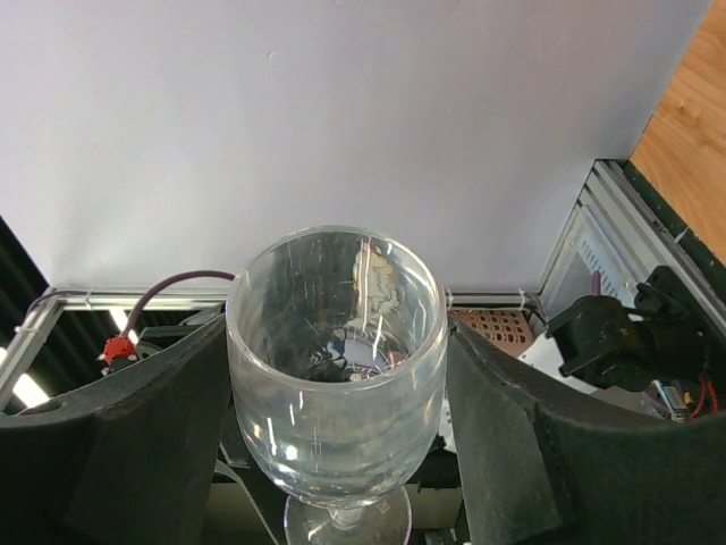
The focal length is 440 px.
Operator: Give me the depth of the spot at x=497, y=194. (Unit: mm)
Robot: Roughly 696 millimeters.
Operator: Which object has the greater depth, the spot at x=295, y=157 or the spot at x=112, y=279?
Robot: The spot at x=112, y=279.
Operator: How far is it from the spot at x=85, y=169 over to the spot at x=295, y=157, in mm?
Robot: Roughly 307 millimeters.
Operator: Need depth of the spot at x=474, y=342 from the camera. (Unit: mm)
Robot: Roughly 117 millimeters.
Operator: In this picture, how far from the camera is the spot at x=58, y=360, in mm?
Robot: Roughly 2372 millimeters.
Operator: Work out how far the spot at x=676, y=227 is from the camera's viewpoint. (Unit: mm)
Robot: Roughly 516 millimeters.
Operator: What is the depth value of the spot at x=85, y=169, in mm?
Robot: Roughly 636 millimeters.
